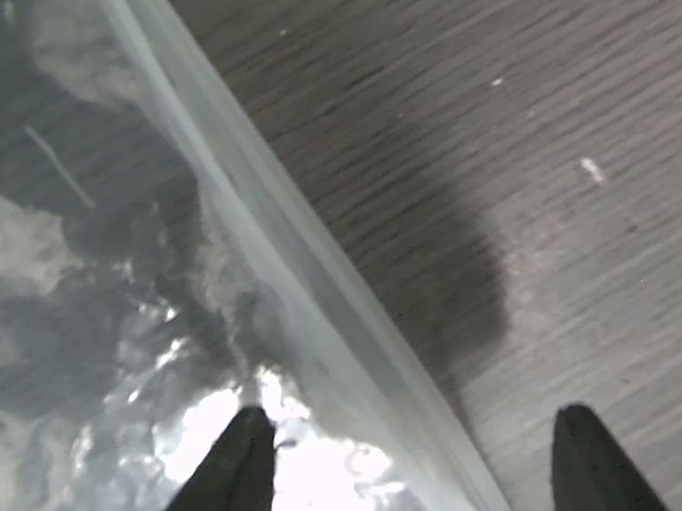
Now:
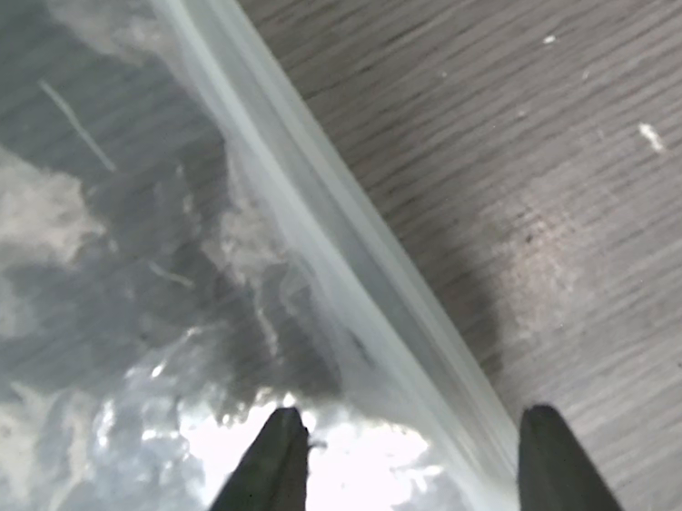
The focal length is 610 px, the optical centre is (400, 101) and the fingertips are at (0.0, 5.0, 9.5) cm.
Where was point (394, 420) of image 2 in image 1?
[358, 439]
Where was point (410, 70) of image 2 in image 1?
[370, 111]
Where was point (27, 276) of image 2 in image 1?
[9, 308]
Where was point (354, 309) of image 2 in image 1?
[318, 335]
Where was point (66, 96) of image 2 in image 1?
[49, 139]
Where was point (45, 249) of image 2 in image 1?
[27, 282]
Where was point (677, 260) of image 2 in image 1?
[619, 282]
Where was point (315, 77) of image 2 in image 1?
[282, 119]
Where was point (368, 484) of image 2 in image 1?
[334, 501]
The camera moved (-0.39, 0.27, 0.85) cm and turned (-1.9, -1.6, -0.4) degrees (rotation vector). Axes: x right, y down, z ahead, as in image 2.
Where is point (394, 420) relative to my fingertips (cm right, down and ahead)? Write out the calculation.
In image 1: (358, 439)
Lens distortion: small
With the camera's turn undone = (358, 439) rotated by (1.9, 1.6, 0.4) degrees = (373, 412)
Disparity in x = 373 - 394 = -21 px
Pixels from centre = 373 - 400 = -27 px
Depth = (focal length * move right - pixels from centre * move ahead) / disparity = (610 * (-0.39) - (-27) * 0.85) / (-21) = (-237.9 - (-22.95)) / (-21) = -214.95 / (-21) = 10.2 cm
Right of the camera ≈ -0.1 cm
Down from the camera ≈ 5.0 cm
From the fingertips = (right, down, depth) - fingertips = (-0.1, 5.0, 10.2) - (0.0, 5.0, 9.5) = (-0.1, 0.0, 0.7) cm
Between the fingers? maybe
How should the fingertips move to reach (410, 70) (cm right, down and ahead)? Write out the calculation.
In image 1: (370, 111)
Lens distortion: small
With the camera's turn undone = (370, 111) rotated by (1.9, 1.6, 0.4) degrees = (387, 91)
Disparity in x = 387 - 410 = -23 px
Pixels from centre = 387 - 400 = -13 px
Depth = (focal length * move right - pixels from centre * move ahead) / disparity = (610 * (-0.39) - (-13) * 0.85) / (-23) = (-237.9 - (-11.05)) / (-23) = -226.85 / (-23) = 9.9 cm
Right of the camera = (x - centre x) * depth / focal length = (410 - 400) * 9.9 / 610 = 0.2 cm
Down from the camera = (y - centre y) * depth / focal length = (70 - 101) * 9.9 / 610 = -0.5 cm
From the fingertips = (right, down, depth) - fingertips = (0.2, -0.5, 9.9) - (0.0, 5.0, 9.5) = (0.2, -5.5, 0.4) cm
Between the fingers? no
